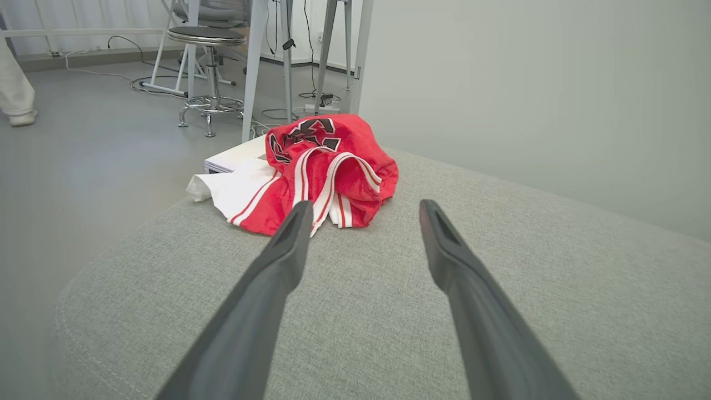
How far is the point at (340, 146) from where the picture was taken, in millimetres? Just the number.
355
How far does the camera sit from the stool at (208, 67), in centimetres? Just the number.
125.9
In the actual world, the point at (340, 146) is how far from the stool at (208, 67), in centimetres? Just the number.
123.8
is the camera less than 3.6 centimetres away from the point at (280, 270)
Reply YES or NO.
NO
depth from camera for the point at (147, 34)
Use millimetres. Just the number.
2425
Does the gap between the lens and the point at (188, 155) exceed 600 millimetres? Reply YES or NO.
YES
